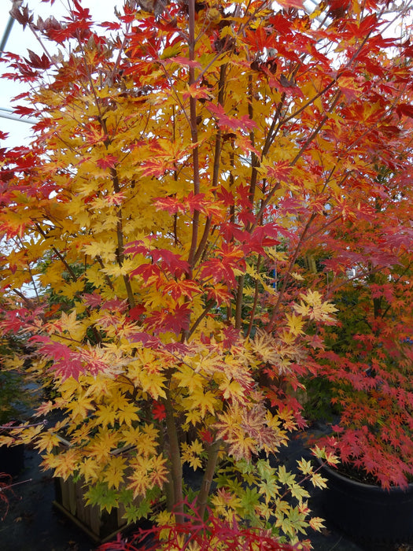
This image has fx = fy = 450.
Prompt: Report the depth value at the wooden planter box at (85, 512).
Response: 148.2 centimetres.

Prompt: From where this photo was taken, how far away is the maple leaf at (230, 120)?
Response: 73.5 centimetres.

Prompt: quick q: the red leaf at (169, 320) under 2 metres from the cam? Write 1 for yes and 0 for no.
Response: 1

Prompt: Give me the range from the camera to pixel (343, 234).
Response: 158.3 centimetres.

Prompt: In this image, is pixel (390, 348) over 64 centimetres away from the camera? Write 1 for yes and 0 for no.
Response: 1

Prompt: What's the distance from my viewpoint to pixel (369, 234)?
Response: 139.4 centimetres.

